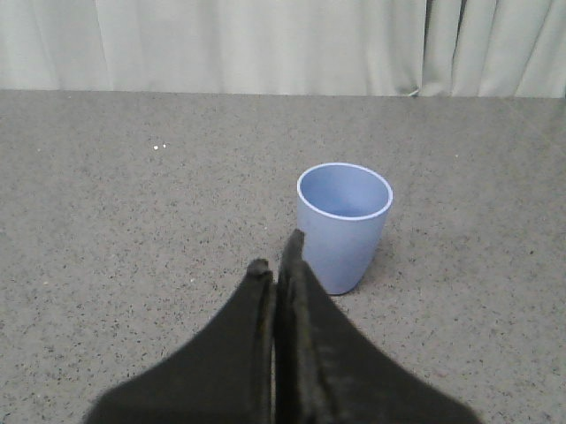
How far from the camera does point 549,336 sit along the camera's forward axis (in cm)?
37.4

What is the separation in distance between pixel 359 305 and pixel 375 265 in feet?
0.182

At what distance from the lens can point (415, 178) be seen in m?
0.560

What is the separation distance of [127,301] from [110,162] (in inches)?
9.44

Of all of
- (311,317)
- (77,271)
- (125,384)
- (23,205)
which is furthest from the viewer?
(23,205)

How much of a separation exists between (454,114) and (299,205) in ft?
1.543

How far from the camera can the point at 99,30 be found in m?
0.670

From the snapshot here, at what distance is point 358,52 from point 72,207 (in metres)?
0.491

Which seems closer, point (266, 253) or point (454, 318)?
point (454, 318)

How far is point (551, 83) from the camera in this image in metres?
0.776

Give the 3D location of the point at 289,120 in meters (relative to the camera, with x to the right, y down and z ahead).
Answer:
(0.009, -0.112, 0.675)

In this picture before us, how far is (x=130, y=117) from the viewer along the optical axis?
2.165 feet

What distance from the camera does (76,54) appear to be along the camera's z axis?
0.692 meters

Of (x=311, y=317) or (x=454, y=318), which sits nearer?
(x=311, y=317)

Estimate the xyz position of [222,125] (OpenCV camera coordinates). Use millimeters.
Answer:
(-93, -100, 654)

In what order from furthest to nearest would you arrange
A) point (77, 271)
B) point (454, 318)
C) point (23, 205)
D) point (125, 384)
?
1. point (23, 205)
2. point (77, 271)
3. point (454, 318)
4. point (125, 384)

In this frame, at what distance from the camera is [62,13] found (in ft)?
2.140

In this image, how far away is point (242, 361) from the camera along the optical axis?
69 millimetres

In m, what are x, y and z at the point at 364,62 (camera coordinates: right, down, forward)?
(0.135, -0.217, 0.726)

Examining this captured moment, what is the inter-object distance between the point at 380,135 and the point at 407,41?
17.4 centimetres

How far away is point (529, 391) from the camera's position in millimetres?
334

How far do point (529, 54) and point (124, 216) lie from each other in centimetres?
69.4

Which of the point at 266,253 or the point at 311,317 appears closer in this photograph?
the point at 311,317
